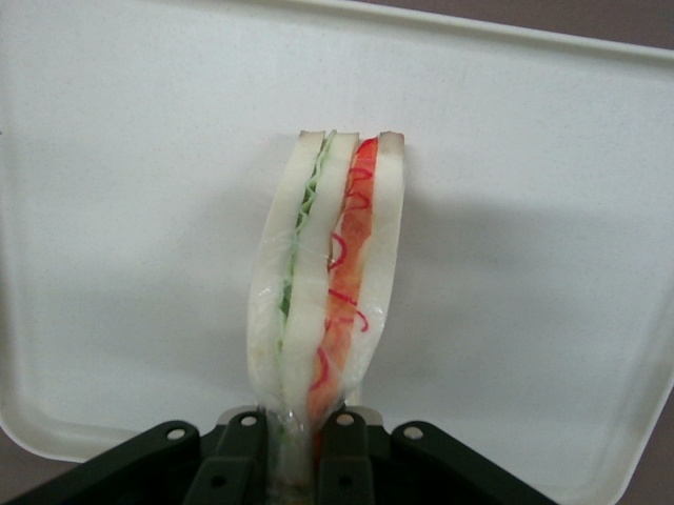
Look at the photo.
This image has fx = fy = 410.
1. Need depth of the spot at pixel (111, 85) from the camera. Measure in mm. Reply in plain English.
Maybe 193 mm.
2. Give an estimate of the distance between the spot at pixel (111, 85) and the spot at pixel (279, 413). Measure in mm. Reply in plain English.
Roughly 173 mm in a straight line.
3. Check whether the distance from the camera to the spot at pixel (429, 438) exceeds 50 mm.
Yep.
